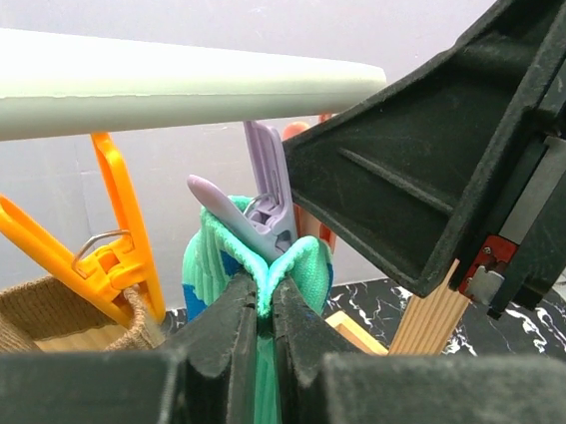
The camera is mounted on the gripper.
From the camera, how far is point x=470, y=290, in centimetres?
about 11.1cm
How far into the scene is point x=103, y=204, counting from the camera, in centimetres?
about 51.2cm
Determine whether point x=392, y=140 is positioned at a distance of less than 27cm from the camera.
yep
